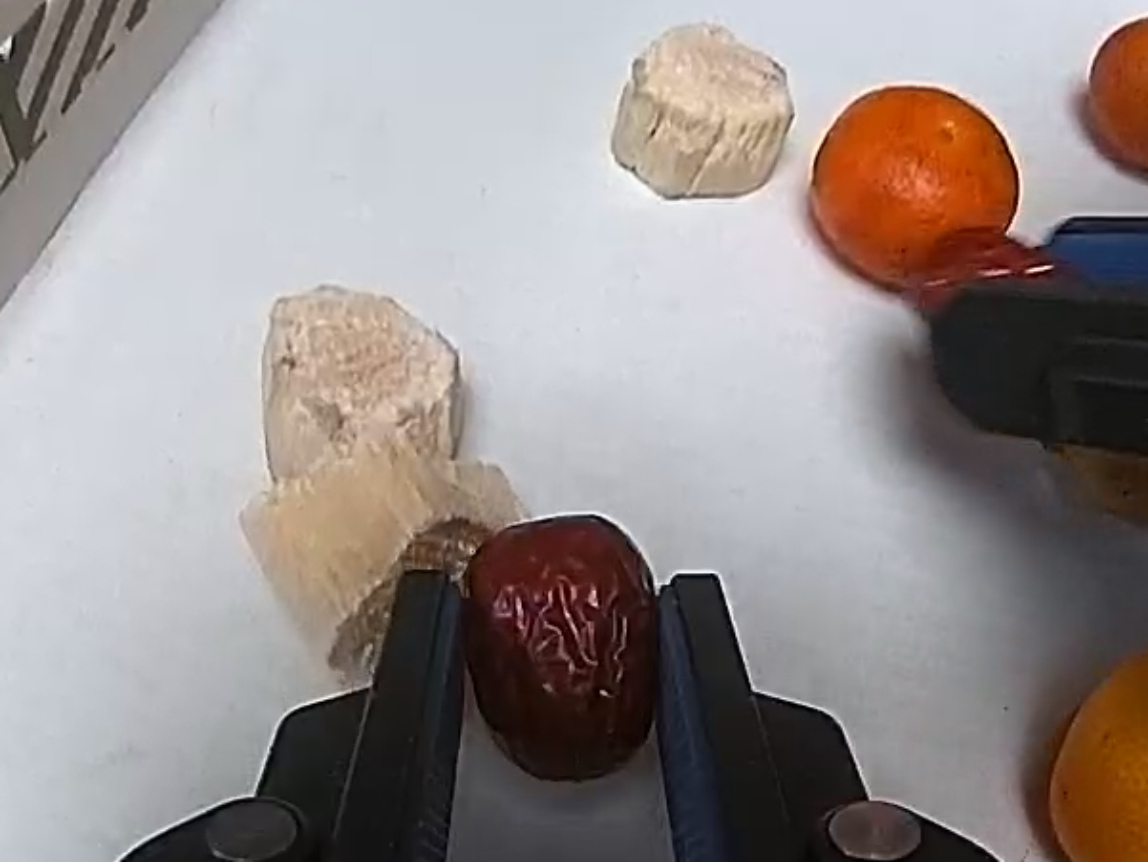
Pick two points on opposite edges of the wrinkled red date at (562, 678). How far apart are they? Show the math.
Physical size ≈ 2.7 cm
Opposite edges: (555, 518), (568, 779)
Apparent size = √((568 − 555)² + (779 − 518)²) = 261 px
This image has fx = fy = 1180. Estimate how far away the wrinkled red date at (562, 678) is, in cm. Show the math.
Distance from the camera = focal length × physical size / apparent size = 1180 × 2.7 / 261 = 12.2 cm
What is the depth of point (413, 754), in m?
0.090
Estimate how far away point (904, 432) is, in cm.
16.6
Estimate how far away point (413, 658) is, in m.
0.103
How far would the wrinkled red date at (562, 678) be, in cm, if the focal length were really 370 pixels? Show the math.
Distance from the camera = focal length × physical size / apparent size = 370 × 2.7 / 261 = 3.8 cm
